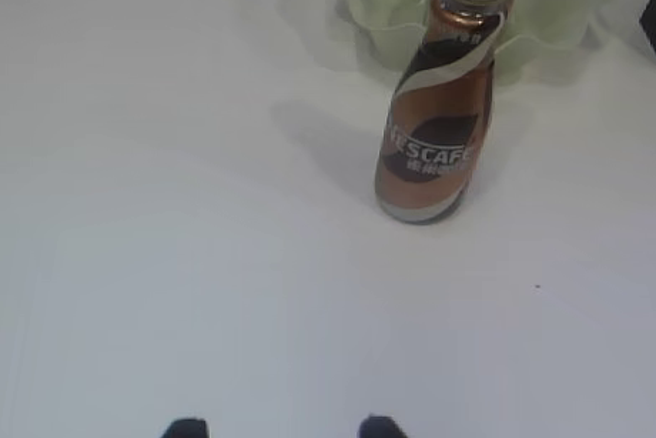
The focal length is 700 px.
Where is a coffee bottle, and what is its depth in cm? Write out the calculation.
Pixel: (437, 124)
Edge pixels: (402, 79), (491, 100)
Apparent size = √((491 − 402)² + (100 − 79)²) = 91 px
Physical size ≈ 4.9 cm
Depth = focal length × physical size ÷ apparent size = 700 × 4.9 ÷ 91 = 37.7 cm
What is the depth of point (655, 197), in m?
0.467
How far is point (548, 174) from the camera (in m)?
0.477
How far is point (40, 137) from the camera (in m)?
0.484
